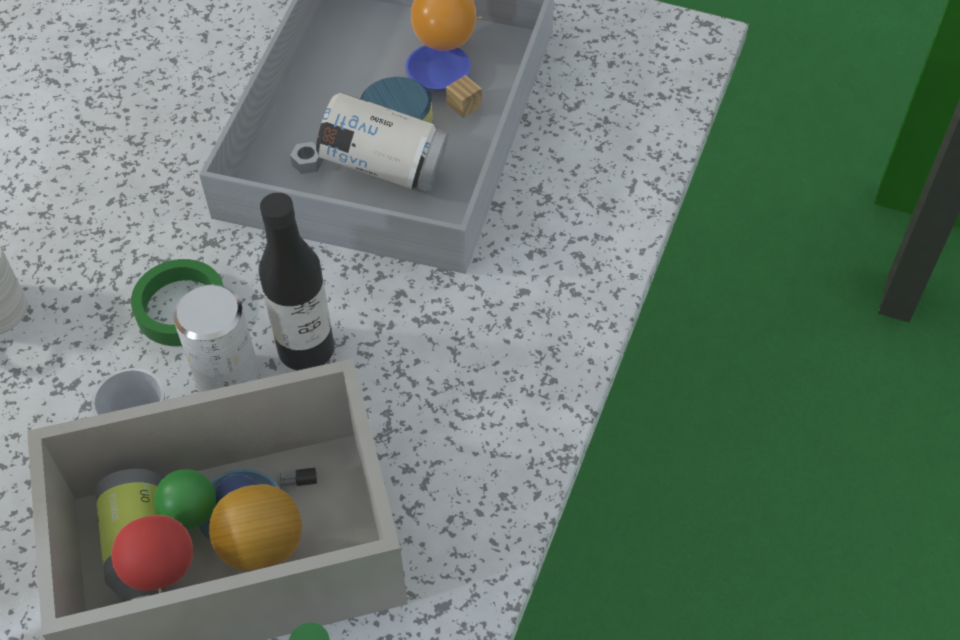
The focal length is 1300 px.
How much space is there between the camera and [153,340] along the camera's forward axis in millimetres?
1371

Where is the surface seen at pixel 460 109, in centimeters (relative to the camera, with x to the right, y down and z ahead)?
(-2.3, -25.1, 154.5)

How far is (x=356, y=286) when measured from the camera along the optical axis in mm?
1412

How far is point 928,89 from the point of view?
81.97 inches

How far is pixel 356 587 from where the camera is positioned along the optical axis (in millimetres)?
1142

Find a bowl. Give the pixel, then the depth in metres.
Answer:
(437,67), 1.598 metres

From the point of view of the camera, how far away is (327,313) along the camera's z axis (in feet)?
4.296

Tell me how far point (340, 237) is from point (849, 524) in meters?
0.975

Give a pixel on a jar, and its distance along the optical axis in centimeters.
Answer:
[381,142], 142.7 centimeters

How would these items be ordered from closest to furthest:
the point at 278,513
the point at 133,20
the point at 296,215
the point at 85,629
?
the point at 85,629, the point at 278,513, the point at 296,215, the point at 133,20

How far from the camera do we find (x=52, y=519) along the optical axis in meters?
1.139

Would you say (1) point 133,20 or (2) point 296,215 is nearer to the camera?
(2) point 296,215

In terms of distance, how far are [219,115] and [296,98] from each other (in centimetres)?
9.5

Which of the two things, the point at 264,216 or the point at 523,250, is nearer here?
the point at 264,216

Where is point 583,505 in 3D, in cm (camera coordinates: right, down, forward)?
(15.8, 28.4, 198.4)

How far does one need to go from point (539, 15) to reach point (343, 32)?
0.853 ft

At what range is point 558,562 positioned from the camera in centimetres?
193.0

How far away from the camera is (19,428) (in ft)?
4.304

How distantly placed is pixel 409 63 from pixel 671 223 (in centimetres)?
38.4
